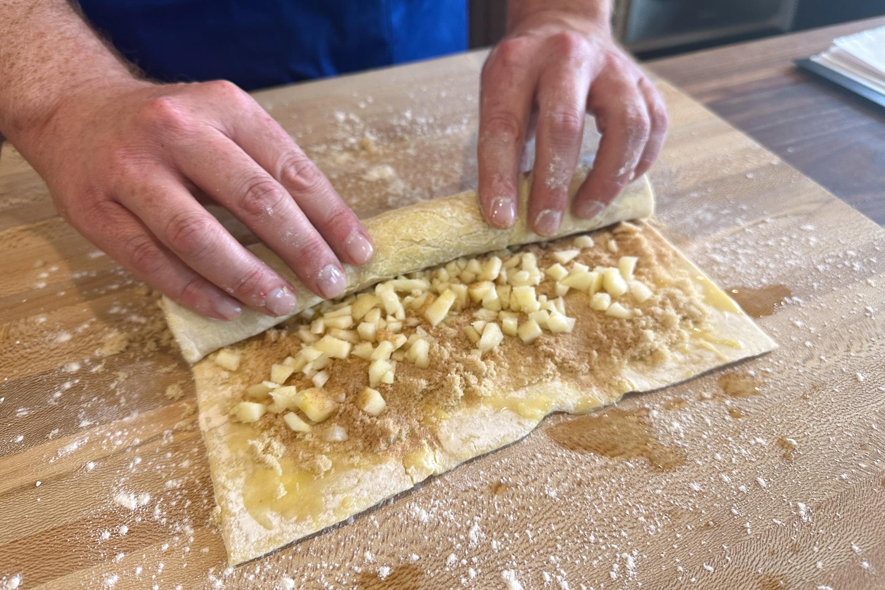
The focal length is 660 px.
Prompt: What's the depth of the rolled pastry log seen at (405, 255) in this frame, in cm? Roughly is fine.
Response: 34 cm

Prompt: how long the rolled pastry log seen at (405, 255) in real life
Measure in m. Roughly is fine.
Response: 0.26 m

